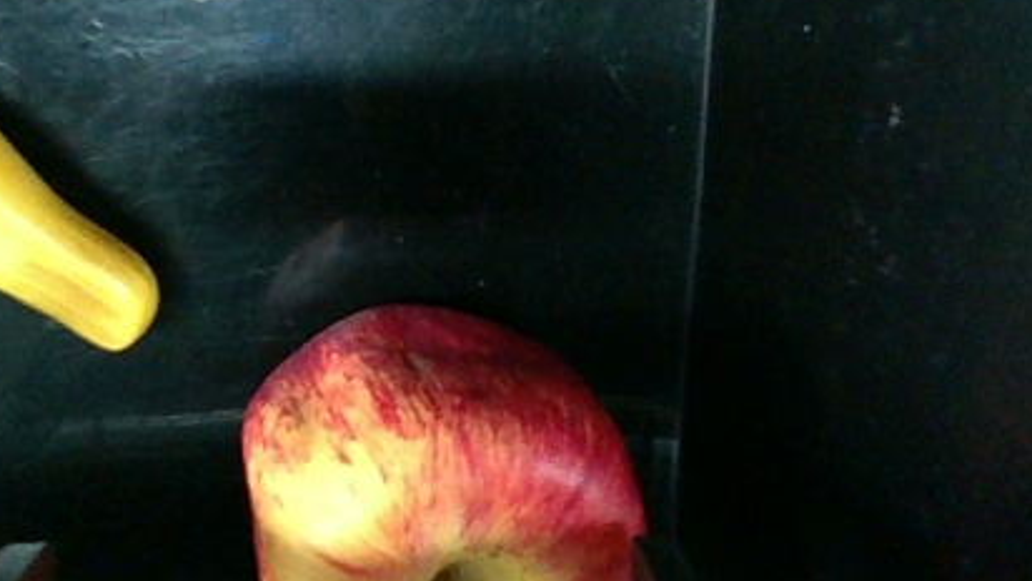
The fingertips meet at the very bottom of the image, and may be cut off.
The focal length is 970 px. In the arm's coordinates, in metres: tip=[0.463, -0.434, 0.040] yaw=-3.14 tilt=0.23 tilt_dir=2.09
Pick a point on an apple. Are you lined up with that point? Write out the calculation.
Apple: pixel (442, 534)
Where the gripper would land: (350, 560)
Offset right in the picture: about 0.014 m
Offset up in the picture: about 0.013 m
Picture right, in the arm's axes = (cos(yaw), sin(yaw)) = (cos(-3.14), sin(-3.14)) = (-1.000, -0.002)
Picture up, in the arm's axes = (-sin(yaw), cos(yaw)) = (0.002, -1.000)
Move = offset right * picture right + offset up * picture up = 0.014 * (-1.000, -0.002) + 0.013 * (0.002, -1.000) = (-0.014, -0.013) m
Goal = tip + move = (0.463, -0.434) + (-0.014, -0.013) = (0.449, -0.447) m
Length of the move = sqrt((-0.014)^2 + (-0.013)^2) = 0.019 m
Lined up (within 0.02 m)? 0.019 < 0.02, so yes
